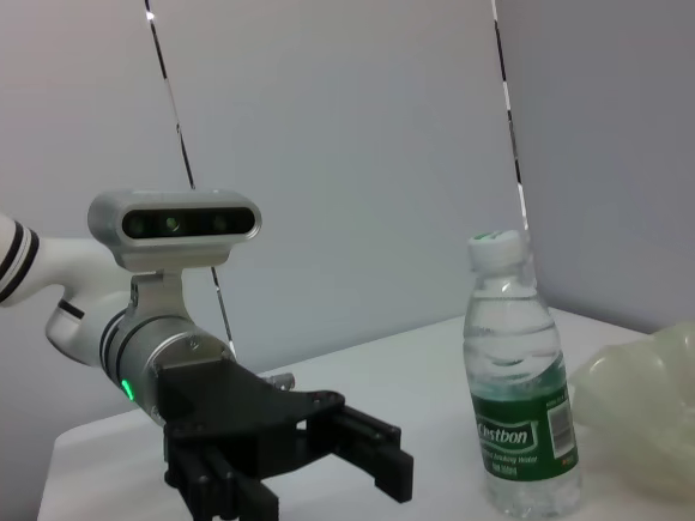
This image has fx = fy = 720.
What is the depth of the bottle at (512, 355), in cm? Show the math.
Physical size ≈ 18.1 cm
Edge pixels: (492, 232), (540, 519)
Size in the image = sqrt((540 - 492)^2 + (519 - 232)^2) = 291 px
Distance = focal length * physical size / size in the image = 720 * 18.1 / 291 = 44.8 cm
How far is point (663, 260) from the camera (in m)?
0.70
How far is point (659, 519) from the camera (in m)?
0.43
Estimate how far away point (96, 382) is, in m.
0.85
